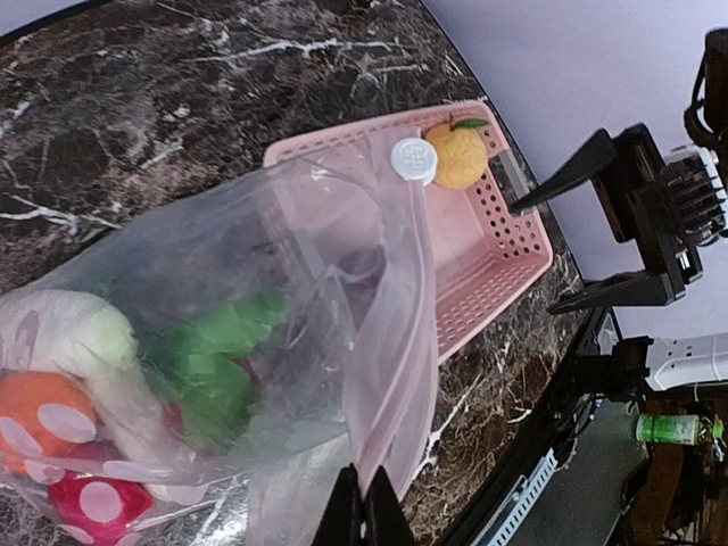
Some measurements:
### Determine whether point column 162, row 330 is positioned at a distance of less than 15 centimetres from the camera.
nope

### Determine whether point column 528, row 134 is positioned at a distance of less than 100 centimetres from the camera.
yep

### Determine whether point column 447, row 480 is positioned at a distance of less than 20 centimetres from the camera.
nope

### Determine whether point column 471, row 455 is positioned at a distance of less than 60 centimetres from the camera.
yep

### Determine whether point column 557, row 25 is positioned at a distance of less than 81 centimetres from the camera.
yep

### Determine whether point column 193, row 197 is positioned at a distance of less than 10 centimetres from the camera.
nope

